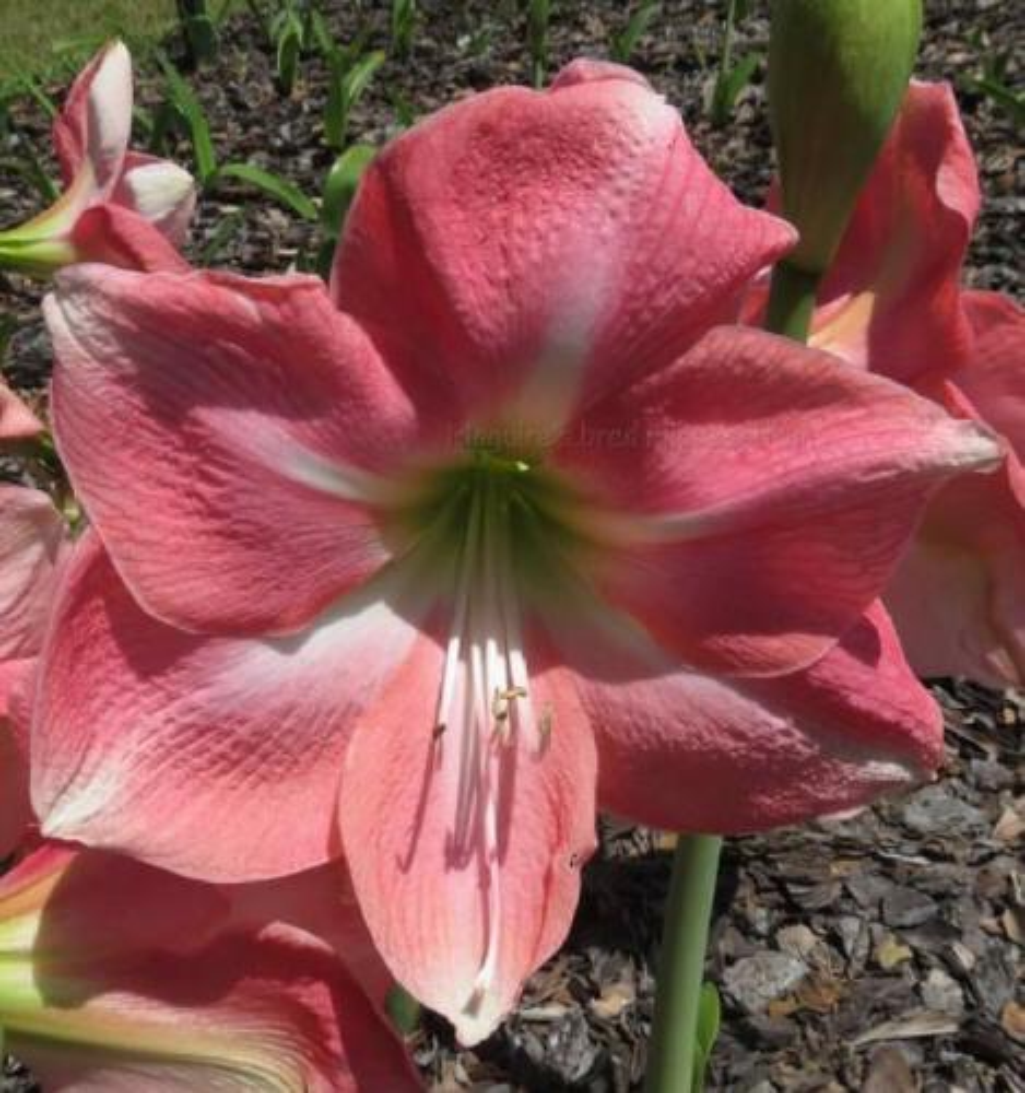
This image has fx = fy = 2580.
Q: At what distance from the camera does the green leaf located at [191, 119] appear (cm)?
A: approx. 146.0 centimeters
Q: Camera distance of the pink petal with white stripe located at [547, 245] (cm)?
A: approx. 40.1 centimeters
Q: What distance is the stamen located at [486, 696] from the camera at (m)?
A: approx. 0.443 meters
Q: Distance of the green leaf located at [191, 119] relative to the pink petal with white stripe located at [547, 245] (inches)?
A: approx. 43.0 inches
